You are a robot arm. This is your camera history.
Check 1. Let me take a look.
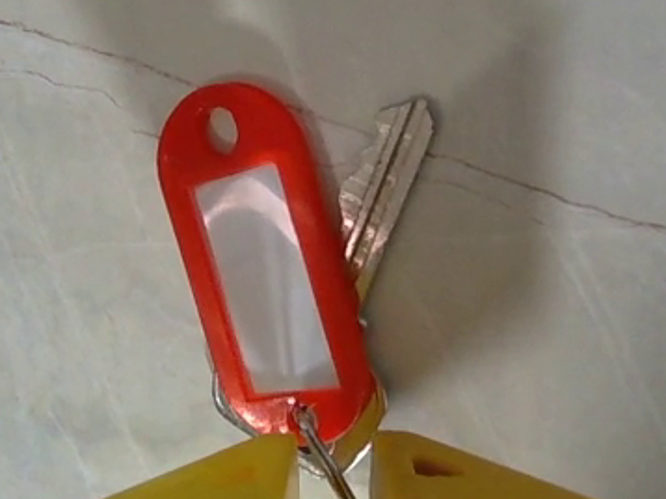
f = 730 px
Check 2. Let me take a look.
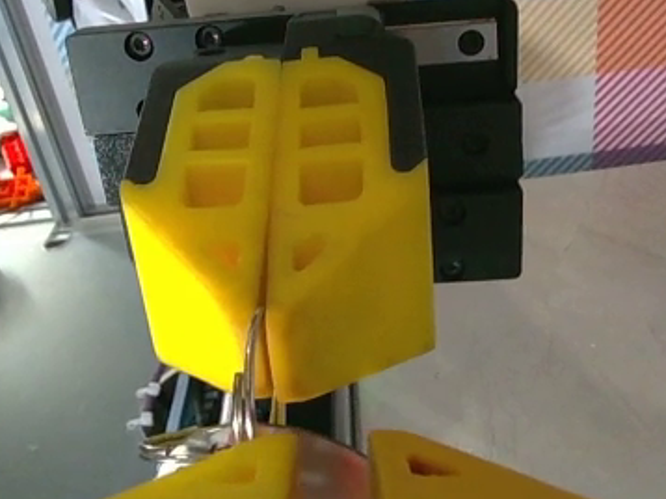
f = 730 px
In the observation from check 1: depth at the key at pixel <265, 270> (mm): 96
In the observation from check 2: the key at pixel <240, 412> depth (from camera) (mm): 99
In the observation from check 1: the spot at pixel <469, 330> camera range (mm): 90
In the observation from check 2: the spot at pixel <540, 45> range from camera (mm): 699
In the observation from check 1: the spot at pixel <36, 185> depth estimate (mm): 109
